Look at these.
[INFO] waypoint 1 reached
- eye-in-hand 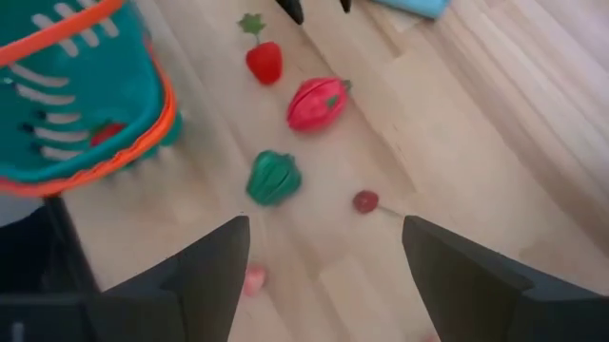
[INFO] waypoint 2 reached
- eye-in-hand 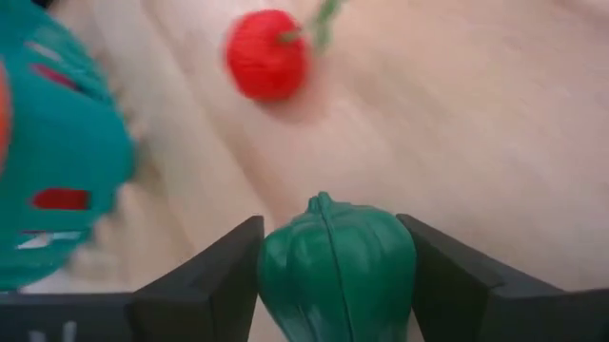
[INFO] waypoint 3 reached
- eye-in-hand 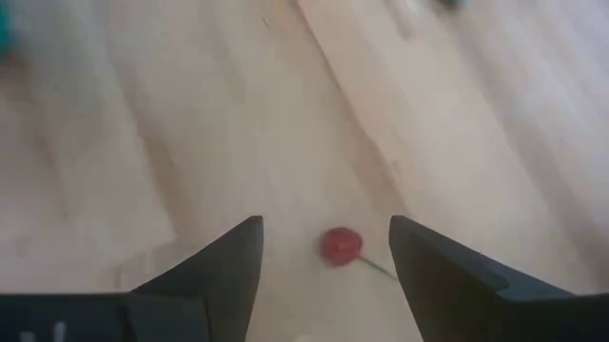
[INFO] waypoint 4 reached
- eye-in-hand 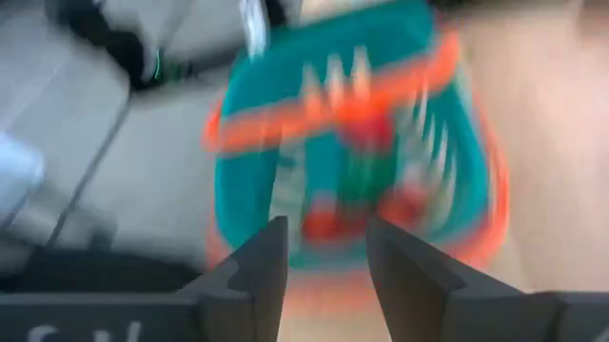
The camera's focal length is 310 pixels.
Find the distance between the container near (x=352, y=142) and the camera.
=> 10.2 inches
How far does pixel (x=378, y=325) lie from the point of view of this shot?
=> 8.3 inches
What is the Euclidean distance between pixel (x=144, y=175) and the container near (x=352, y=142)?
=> 64.5 inches
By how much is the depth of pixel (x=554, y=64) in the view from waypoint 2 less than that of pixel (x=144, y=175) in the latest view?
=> 60.4 inches
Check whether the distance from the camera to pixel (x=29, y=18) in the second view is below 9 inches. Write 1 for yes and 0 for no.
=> 1
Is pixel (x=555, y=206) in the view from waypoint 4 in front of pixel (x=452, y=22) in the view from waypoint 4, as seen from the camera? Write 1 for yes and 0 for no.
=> 1
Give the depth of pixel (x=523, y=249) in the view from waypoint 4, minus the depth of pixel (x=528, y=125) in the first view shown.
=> -5.1 inches
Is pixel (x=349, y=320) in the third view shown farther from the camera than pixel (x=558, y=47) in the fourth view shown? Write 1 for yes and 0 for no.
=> 0
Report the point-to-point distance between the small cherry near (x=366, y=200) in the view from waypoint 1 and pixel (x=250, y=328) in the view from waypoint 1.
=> 6.7 inches
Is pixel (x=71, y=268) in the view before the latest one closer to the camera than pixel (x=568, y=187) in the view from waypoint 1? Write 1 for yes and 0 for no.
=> 1
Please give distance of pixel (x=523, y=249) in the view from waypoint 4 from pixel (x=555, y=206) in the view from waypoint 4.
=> 1.6 inches
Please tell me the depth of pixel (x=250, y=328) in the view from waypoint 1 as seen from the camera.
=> 11.9 inches
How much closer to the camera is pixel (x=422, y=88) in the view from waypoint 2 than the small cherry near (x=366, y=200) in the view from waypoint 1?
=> 7.4 inches
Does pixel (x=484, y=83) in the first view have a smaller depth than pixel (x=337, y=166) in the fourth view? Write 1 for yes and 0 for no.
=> 0
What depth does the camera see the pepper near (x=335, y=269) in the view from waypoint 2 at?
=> 2.9 inches
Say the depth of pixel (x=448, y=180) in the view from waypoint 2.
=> 4.3 inches
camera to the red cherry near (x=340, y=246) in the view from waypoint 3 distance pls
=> 7.1 inches
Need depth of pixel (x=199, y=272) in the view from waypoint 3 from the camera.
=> 2.6 inches
